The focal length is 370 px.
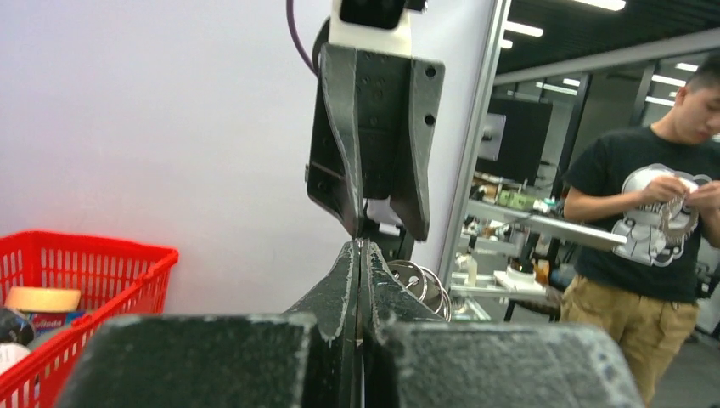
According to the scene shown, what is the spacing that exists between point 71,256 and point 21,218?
0.397 feet

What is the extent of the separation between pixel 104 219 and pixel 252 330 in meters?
0.913

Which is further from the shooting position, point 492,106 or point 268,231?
point 492,106

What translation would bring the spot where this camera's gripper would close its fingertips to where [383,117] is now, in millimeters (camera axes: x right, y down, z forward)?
(14, -79, 105)

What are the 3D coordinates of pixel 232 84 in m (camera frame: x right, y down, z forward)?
(-0.271, -0.244, 0.742)

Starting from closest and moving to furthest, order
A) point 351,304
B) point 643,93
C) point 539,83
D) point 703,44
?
point 351,304
point 703,44
point 643,93
point 539,83

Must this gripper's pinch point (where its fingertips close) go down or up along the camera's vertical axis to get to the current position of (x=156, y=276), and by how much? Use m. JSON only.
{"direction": "down", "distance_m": 0.115}

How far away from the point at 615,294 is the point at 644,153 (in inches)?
20.50

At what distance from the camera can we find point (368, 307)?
0.280ft

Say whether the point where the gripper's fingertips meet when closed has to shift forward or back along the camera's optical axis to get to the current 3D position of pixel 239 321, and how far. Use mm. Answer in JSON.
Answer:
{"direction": "back", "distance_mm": 115}

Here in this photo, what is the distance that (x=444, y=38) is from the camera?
777mm

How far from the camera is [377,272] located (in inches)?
4.33

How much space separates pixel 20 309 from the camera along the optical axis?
0.658 m

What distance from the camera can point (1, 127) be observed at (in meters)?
0.706

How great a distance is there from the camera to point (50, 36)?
68.2 centimetres

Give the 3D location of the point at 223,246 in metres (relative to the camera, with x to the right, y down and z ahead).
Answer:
(-0.315, 0.093, 0.812)

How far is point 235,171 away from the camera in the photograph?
780mm

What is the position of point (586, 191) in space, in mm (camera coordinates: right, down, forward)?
(784, -47, 1296)

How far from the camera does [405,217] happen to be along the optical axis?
0.226 meters

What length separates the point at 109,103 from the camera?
28.36 inches

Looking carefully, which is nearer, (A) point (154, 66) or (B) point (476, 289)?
(A) point (154, 66)

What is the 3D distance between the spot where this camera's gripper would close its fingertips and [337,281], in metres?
0.048

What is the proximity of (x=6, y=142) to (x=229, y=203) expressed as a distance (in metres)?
0.435

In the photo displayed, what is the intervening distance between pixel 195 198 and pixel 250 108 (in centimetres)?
22.6

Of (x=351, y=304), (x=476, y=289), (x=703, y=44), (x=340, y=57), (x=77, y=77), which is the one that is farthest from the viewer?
(x=703, y=44)

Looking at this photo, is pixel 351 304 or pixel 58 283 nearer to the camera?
pixel 351 304

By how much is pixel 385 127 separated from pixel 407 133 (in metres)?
0.028
